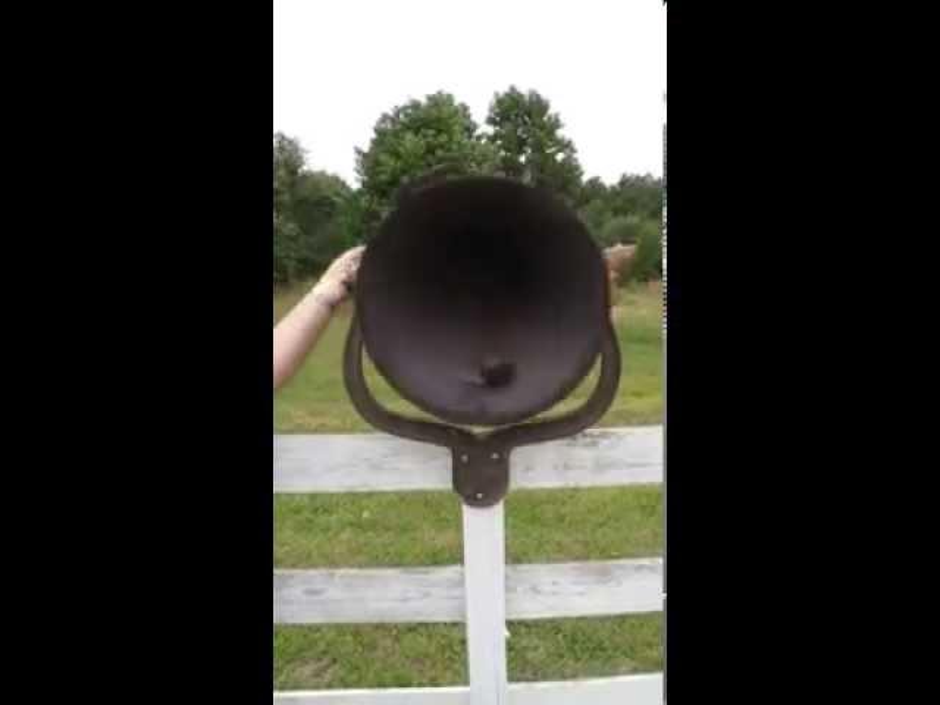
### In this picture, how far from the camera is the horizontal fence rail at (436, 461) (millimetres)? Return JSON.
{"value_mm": 2855}

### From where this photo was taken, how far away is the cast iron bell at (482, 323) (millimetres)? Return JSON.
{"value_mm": 2679}

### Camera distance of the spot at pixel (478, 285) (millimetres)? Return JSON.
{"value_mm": 2673}

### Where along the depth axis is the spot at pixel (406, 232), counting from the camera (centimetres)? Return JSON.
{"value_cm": 262.1}

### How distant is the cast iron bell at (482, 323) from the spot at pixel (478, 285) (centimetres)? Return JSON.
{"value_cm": 8.1}

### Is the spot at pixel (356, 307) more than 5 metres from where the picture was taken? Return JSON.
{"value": false}

